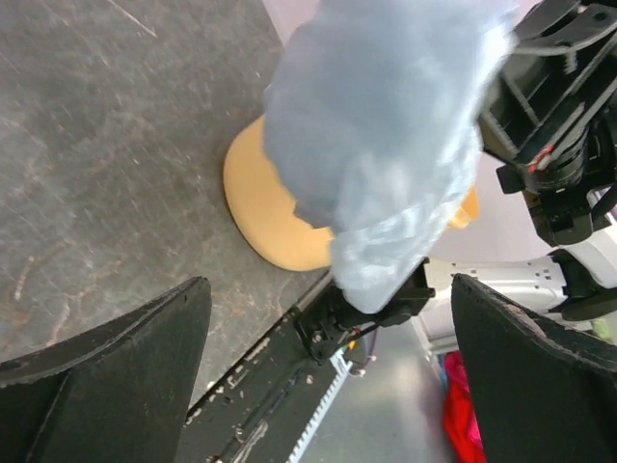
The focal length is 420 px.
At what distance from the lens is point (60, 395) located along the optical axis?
6.9cm

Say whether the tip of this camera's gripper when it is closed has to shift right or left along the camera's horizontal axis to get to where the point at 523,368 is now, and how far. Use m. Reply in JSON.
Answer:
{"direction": "right", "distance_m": 0.040}

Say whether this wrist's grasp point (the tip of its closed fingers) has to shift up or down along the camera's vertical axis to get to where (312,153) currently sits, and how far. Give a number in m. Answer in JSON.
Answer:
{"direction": "up", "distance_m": 0.051}

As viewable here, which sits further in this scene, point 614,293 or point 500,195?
point 500,195

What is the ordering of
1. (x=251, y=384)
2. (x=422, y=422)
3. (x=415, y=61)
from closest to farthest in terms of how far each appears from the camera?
(x=415, y=61) < (x=251, y=384) < (x=422, y=422)

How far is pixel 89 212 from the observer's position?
35.8cm

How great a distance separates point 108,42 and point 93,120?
103 millimetres

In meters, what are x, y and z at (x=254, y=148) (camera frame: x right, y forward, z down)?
(-0.061, 0.482, -0.095)

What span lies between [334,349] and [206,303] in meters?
0.446

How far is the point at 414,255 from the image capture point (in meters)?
0.196

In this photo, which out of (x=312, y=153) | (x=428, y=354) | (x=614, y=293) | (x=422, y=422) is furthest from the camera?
(x=428, y=354)

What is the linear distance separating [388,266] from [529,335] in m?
0.115

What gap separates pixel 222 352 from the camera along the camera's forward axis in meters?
0.422

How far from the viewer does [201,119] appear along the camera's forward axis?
520 millimetres

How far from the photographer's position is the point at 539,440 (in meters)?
0.082

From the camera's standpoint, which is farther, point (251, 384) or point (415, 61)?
point (251, 384)

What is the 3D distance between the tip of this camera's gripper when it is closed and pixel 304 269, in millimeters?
400

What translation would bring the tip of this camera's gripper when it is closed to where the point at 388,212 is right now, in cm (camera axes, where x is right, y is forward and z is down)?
(2.6, 2.0, -2.7)

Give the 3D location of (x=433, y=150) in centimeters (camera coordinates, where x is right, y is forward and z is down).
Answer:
(4.7, 15.4, -3.0)

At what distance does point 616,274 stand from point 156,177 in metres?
0.531

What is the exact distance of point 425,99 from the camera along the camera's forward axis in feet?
0.487

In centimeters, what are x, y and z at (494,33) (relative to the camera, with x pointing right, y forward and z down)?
(6.6, 14.4, -7.1)

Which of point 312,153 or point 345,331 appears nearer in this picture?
point 312,153

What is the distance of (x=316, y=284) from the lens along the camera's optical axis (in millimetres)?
609

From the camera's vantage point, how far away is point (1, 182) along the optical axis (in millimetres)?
311

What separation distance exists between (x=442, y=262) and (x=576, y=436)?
1.609 feet

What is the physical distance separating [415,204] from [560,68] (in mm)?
148
